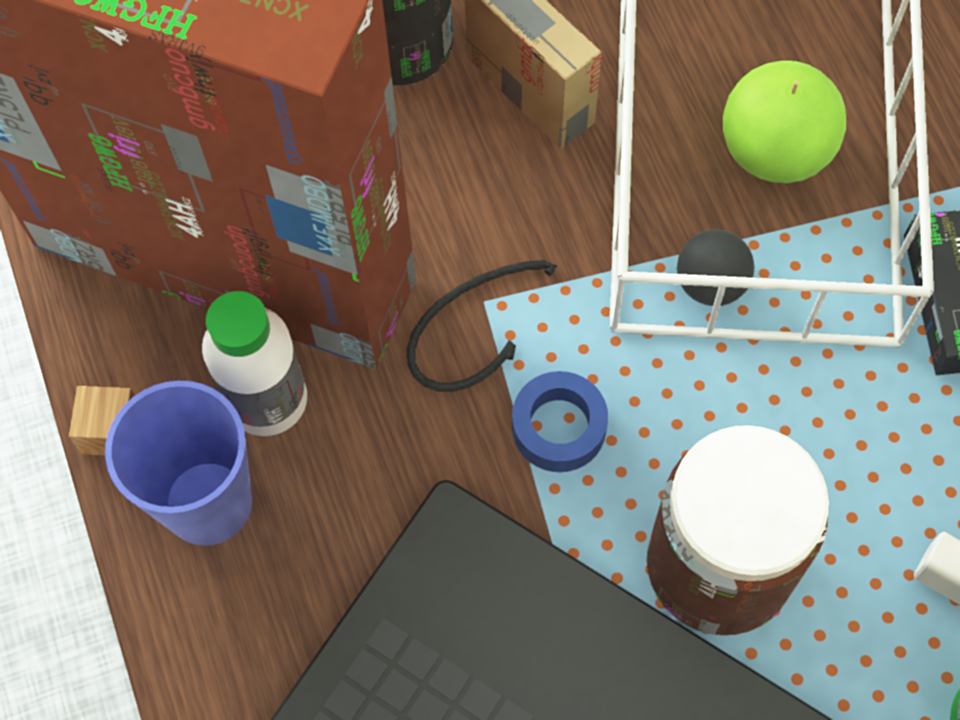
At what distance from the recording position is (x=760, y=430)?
2.490 feet

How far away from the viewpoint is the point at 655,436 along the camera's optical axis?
2.900 feet

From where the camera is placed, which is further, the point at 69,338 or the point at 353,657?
the point at 69,338

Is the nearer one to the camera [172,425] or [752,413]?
[172,425]

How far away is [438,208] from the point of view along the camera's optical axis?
940mm

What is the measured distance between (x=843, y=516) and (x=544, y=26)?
31.3 centimetres

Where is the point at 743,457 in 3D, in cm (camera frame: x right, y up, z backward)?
(12.3, -4.5, -75.4)

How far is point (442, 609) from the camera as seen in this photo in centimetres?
83.8

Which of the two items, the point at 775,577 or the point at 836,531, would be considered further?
the point at 836,531

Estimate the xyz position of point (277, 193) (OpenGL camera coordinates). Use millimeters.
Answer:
(-92, 76, -736)

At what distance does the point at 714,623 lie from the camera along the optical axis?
814 millimetres

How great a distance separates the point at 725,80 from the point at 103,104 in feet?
1.33

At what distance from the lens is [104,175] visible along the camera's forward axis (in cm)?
79.5

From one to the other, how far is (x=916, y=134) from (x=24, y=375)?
111.1 cm

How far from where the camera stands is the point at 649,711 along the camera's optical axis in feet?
2.68

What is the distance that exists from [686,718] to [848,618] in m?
0.10

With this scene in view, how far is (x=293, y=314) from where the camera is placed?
2.860 ft
